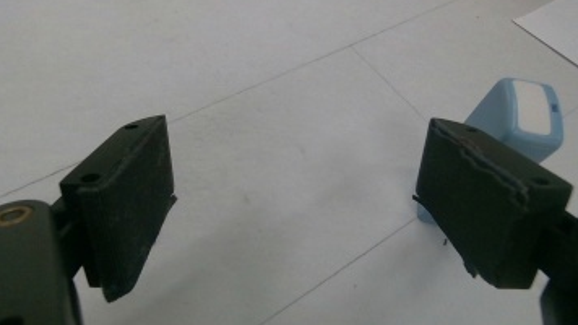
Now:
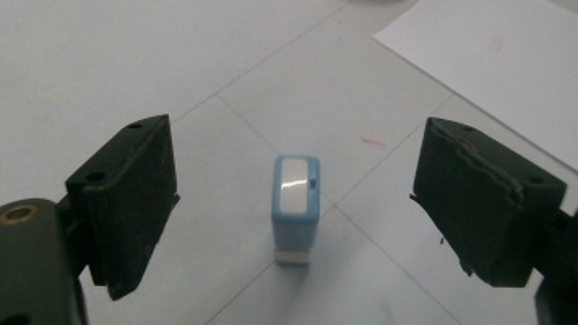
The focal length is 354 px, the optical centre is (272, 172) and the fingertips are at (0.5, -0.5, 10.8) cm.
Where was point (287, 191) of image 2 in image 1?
[526, 110]
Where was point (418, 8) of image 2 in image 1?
[562, 2]
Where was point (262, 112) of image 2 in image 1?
[399, 71]
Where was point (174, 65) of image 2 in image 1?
[306, 13]
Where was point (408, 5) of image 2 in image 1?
out of view
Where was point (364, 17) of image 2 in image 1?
[503, 1]
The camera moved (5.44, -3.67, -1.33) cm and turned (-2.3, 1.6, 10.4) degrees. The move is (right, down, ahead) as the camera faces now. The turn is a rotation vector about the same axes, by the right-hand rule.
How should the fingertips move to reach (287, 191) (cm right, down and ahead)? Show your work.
In image 1: (526, 110)
Lens distortion: small
With the camera's turn undone = (526, 110) rotated by (2.3, -1.6, -10.4) degrees = (498, 53)
Parallax in x = 498 - 287 = 211 px
Pixels from centre = 498 - 272 = 226 px
Depth = (focal length · move right - pixels from centre · move ahead) / parallax = (354 · 5.44 - 226 · (-1.33)) / 211 = (1925.76 - (-300.58)) / 211 = 2226.34 / 211 = 10.6 cm
Right of the camera = (x - centre x) · depth / focal length = (287 - 272) · 10.6 / 354 = 0.4 cm
Down from the camera = (y - centre y) · depth / focal length = (191 - 172) · 10.6 / 354 = 0.6 cm
From the fingertips = (right, down, depth) - fingertips = (0.4, 0.6, 10.6) - (0.5, -0.5, 10.8) = (-0.1, 1.1, -0.2) cm
Between the fingers? yes
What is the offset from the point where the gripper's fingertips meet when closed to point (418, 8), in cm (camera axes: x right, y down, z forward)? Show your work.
In image 1: (562, 2)
Lens distortion: small
With the camera's turn undone = (562, 2) rotated by (2.3, -1.6, -10.4) degrees = (516, -61)
Parallax in x = 516 - 418 = 98 px
Pixels from centre = 516 - 272 = 244 px
Depth = (focal length · move right - pixels from centre · move ahead) / parallax = (354 · 5.44 - 244 · (-1.33)) / 98 = (1925.76 - (-324.52)) / 98 = 2250.28 / 98 = 23.0 cm
Right of the camera = (x - centre x) · depth / focal length = (418 - 272) · 23.0 / 354 = 9.5 cm
Down from the camera = (y - centre y) · depth / focal length = (8 - 172) · 23.0 / 354 = -10.7 cm
From the fingertips = (right, down, depth) - fingertips = (9.5, -10.7, 23.0) - (0.5, -0.5, 10.8) = (9.0, -10.2, 12.2) cm
Between the fingers? no
